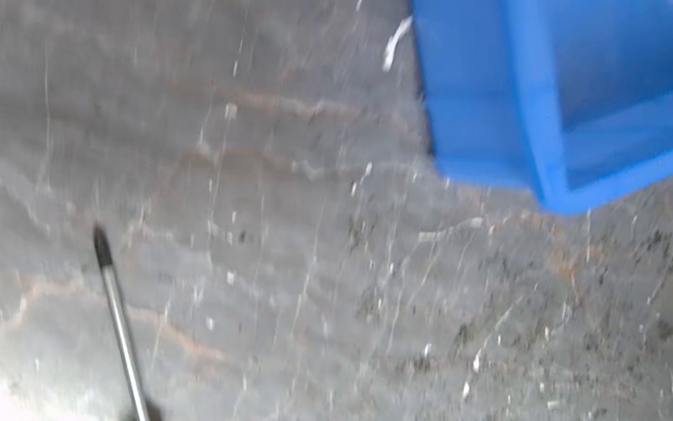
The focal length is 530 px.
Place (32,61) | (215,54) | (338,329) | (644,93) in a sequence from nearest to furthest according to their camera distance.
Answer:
(32,61), (215,54), (338,329), (644,93)

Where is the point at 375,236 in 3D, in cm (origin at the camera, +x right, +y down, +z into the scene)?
(1.4, 1.0, 23.5)

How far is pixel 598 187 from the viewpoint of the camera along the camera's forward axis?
0.197 metres

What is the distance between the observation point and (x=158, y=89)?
18.4cm

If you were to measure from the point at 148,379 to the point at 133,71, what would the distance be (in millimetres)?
108

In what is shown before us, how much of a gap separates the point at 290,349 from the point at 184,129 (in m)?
0.094

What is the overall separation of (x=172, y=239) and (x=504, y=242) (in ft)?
0.500

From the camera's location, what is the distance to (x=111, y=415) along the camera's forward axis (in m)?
0.182

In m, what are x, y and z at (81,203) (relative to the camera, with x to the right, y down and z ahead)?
(-0.090, -0.003, 0.172)

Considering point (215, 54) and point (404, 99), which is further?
point (404, 99)

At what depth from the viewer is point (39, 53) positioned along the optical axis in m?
0.163

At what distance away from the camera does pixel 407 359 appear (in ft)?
0.813

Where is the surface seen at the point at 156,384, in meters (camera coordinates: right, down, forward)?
(-0.068, 0.063, 0.191)

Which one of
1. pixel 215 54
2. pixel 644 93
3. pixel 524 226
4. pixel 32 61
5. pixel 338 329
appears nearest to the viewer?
pixel 32 61

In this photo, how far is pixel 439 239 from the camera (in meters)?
0.251

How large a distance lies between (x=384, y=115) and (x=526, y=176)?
58 mm

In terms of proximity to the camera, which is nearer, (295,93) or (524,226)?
(295,93)

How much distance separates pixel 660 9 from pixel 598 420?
0.182 meters

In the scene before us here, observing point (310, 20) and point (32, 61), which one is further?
point (310, 20)

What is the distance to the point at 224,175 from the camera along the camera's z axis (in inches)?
7.83

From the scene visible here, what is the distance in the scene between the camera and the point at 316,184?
0.718 feet

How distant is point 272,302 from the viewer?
213 millimetres

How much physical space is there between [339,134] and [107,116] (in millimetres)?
92
